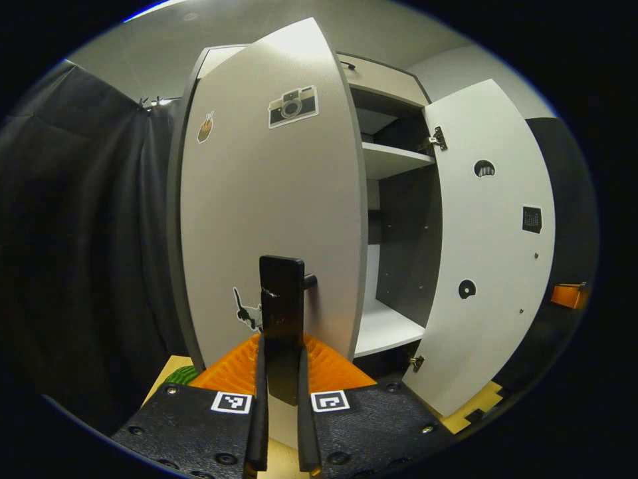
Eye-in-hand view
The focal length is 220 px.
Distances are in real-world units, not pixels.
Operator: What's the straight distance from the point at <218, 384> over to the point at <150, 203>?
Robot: 99.5 cm.
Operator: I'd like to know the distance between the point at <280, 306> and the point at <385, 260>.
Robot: 61.8 cm.
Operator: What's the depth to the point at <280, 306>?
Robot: 11.3 cm.
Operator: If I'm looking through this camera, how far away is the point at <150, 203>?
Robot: 72.0 cm.
